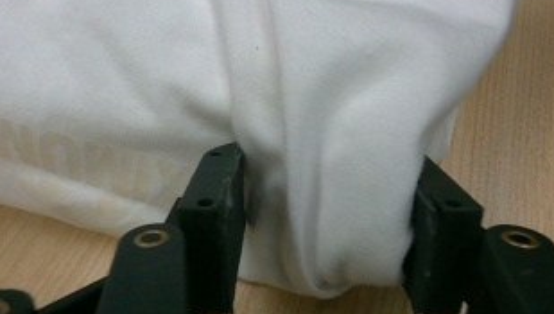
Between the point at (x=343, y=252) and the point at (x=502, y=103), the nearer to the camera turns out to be the point at (x=343, y=252).
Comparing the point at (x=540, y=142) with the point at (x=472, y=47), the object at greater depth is the point at (x=540, y=142).
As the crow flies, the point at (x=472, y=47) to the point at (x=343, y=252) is 5.3 cm.
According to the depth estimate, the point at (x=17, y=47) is 10.6 cm from the camera.
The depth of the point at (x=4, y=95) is 10.6 cm.
